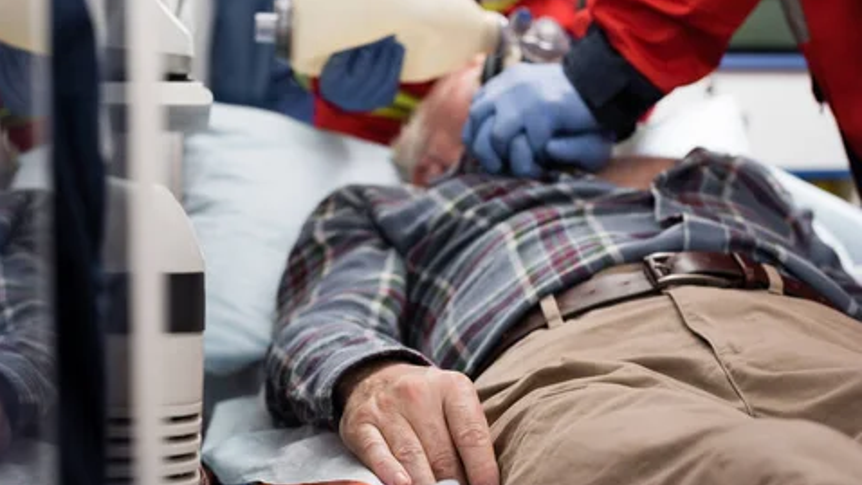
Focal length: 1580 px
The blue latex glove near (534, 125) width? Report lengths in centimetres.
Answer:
12.0
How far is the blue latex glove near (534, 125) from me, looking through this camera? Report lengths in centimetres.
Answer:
160.7
